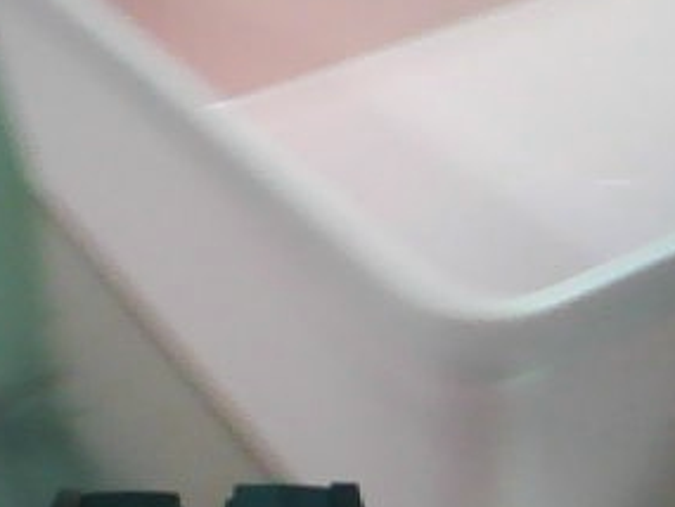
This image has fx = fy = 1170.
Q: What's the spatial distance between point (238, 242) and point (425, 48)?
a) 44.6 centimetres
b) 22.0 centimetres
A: b)
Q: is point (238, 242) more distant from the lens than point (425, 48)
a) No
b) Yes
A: a)
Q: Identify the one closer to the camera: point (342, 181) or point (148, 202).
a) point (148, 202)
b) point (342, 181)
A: a)
